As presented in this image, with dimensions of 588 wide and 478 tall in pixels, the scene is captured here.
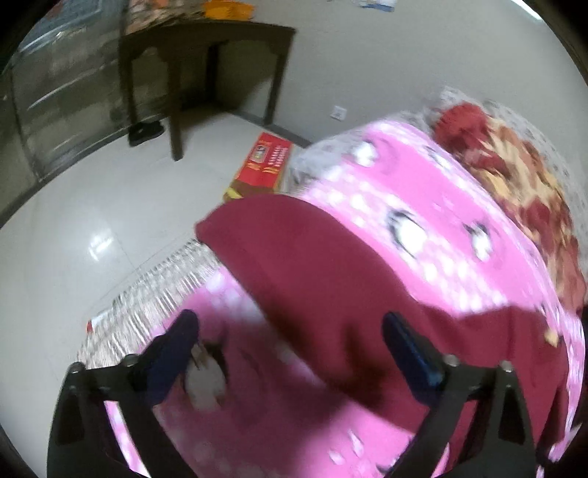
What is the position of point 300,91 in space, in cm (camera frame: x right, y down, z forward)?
(6.4, -101.2, 122.7)

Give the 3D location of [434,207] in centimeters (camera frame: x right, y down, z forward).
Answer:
(17.0, -4.6, 22.6)

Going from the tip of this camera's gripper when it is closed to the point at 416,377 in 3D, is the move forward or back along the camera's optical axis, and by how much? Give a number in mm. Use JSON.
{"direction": "back", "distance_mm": 63}

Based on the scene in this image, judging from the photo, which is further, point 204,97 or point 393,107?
point 204,97

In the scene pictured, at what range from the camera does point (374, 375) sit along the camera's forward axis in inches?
5.11

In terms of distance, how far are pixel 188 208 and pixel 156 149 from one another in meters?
0.615

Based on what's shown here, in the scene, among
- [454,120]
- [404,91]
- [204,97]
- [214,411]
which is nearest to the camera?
[214,411]

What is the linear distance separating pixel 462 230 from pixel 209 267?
276 millimetres

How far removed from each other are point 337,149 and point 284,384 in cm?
42.8

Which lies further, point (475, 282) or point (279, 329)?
point (475, 282)

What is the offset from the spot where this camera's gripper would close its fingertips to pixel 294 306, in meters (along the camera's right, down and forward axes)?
(0.003, 0.007, 0.022)

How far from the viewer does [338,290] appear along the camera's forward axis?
162 millimetres

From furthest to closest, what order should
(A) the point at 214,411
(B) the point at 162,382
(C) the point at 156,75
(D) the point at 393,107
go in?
(C) the point at 156,75 > (D) the point at 393,107 > (A) the point at 214,411 > (B) the point at 162,382

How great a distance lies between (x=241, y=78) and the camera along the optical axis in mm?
1356

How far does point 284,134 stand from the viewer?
145.9 cm

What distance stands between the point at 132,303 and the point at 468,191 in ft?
1.248

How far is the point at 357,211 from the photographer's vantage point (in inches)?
8.78

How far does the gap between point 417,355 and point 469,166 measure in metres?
0.577

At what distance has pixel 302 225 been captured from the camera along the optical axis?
7.71 inches

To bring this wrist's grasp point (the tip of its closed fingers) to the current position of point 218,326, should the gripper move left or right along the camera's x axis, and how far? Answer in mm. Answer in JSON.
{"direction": "left", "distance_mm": 49}

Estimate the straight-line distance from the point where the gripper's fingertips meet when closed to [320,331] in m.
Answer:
0.034

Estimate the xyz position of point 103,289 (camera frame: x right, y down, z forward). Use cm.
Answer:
(-73.7, 17.0, 65.0)

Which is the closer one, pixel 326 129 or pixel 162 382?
pixel 162 382

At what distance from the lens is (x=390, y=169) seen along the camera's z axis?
0.783ft

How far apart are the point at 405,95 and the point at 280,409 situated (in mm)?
1314

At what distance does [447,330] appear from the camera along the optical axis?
14.4 centimetres

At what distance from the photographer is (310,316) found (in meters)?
0.150
